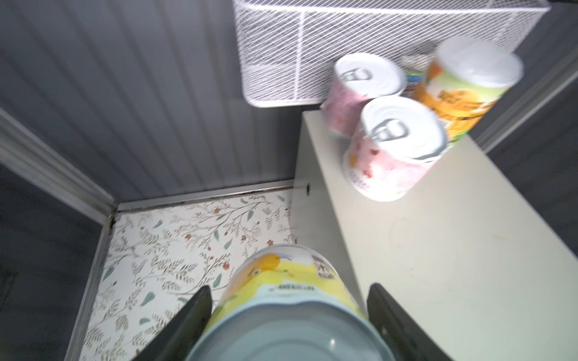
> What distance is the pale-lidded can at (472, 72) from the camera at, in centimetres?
It's about 18.6 cm away.
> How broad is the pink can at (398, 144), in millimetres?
Roughly 69 mm.
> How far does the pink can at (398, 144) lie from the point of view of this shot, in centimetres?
It's roughly 16.7 cm from the lens.
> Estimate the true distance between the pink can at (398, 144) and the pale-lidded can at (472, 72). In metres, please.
Straight line: 0.105 m.
